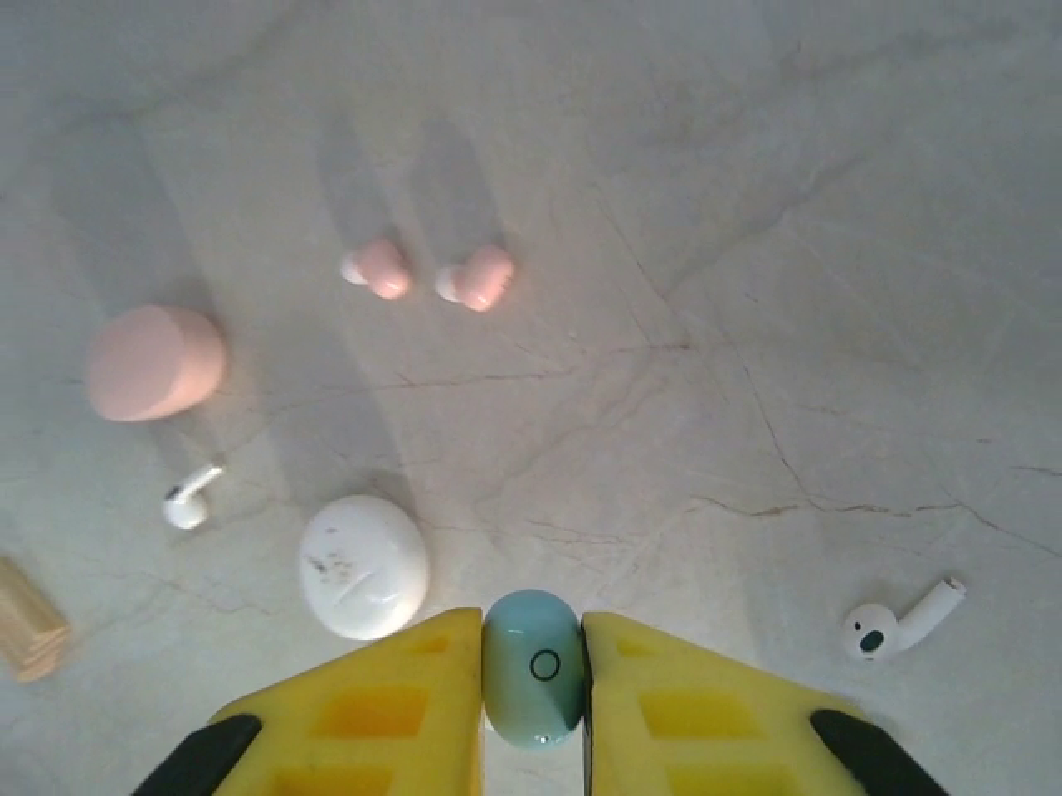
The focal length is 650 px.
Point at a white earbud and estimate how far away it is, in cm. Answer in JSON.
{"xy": [188, 499], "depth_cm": 26.4}
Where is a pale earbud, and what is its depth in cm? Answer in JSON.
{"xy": [896, 622], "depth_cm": 17.1}
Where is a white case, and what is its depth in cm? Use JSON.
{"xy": [362, 566], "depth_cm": 21.7}
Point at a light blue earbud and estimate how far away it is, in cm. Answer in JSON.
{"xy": [531, 662], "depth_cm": 8.4}
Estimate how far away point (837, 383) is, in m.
0.178
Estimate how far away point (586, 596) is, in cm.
20.8
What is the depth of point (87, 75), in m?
0.297
